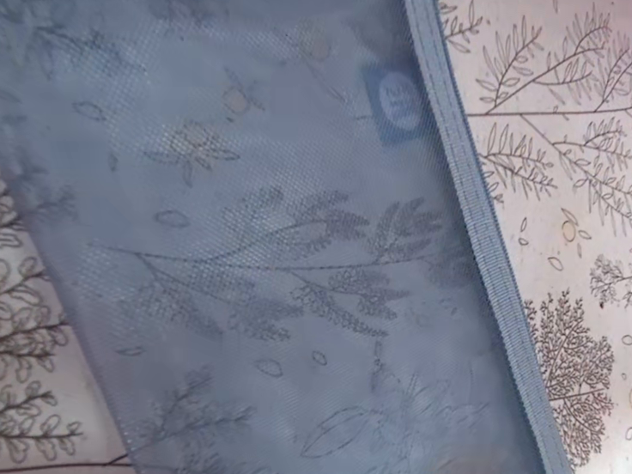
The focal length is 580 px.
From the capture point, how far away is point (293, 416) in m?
0.139

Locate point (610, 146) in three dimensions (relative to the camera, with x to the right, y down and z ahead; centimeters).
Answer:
(11.7, -3.4, 21.6)

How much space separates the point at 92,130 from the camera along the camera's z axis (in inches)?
5.17

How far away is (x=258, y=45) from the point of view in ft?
0.494

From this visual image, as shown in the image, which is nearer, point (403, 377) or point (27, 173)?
point (27, 173)

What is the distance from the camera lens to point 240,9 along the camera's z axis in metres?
0.150

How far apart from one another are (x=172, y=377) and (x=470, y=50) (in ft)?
0.422

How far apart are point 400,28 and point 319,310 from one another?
8.1cm

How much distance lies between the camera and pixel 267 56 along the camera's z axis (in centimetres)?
15.1

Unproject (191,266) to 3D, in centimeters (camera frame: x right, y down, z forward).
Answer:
(-2.5, 0.7, 13.5)

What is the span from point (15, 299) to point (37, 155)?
2.6cm

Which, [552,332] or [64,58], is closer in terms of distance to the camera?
[64,58]

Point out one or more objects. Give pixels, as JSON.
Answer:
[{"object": "blue mesh pouch", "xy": [263, 233]}]

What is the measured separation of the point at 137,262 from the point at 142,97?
3.3 cm

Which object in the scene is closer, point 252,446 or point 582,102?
point 252,446

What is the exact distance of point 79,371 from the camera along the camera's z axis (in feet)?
0.402

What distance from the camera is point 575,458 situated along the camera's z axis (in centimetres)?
18.3

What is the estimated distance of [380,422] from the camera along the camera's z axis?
149 mm
